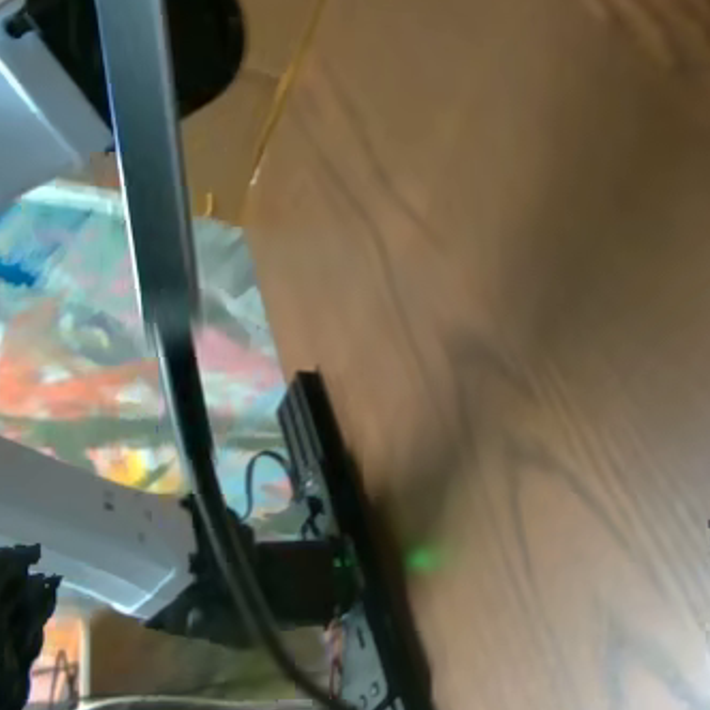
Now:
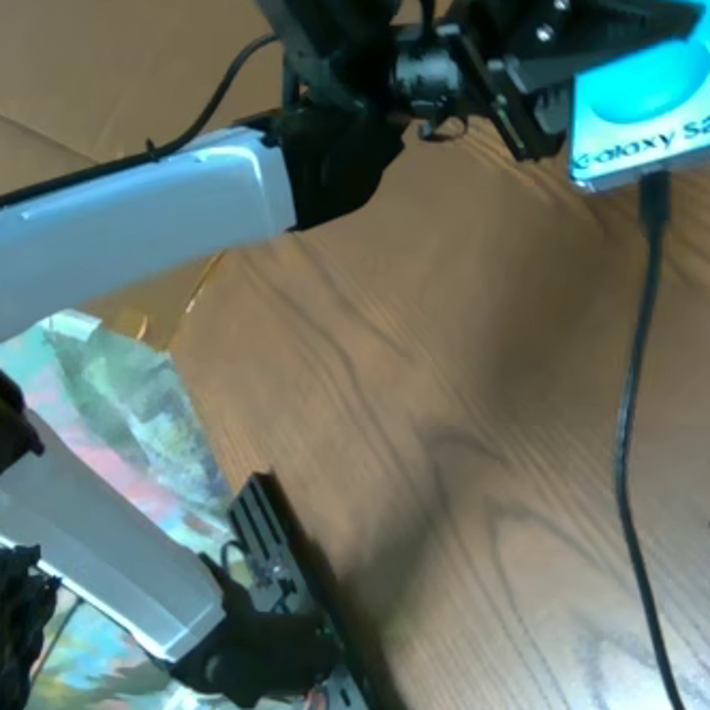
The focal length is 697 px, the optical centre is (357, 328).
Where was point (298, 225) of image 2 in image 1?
[120, 141]
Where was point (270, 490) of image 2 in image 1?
[312, 392]
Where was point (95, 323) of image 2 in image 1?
hidden
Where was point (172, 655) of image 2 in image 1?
[142, 614]
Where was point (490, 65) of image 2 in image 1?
out of view
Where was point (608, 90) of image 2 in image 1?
out of view
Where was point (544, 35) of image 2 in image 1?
out of view
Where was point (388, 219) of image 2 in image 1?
[423, 59]
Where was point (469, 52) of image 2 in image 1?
out of view
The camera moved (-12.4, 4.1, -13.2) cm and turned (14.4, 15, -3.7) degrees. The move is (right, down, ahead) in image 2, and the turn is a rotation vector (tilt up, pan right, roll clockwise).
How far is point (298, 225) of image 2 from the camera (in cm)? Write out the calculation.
Match in image 1: (120, 141)
Lens distortion: small
Without the rotation = (120, 141) rotated by (-14.4, -15, 3.7) degrees = (-86, 287)
Disparity in x = -86 - 298 = -384 px
Pixels from centre = -86 - 357 = -443 px
Depth = (focal length * move right - pixels from centre * move ahead) / disparity = (697 * (-12.4) - (-443) * (-13.2)) / (-384) = (-8642.8 - 5847.6) / (-384) = -14490.4 / (-384) = 37.7 cm
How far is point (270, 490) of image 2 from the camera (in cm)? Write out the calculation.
Match in image 1: (312, 392)
Lens distortion: small
Without the rotation = (312, 392) rotated by (-14.4, -15, 3.7) degrees = (101, 577)
Disparity in x = 101 - 270 = -169 px
Pixels from centre = 101 - 357 = -256 px
Depth = (focal length * move right - pixels from centre * move ahead) / disparity = (697 * (-12.4) - (-256) * (-13.2)) / (-169) = (-8642.8 - 3379.2) / (-169) = -12022 / (-169) = 71.1 cm
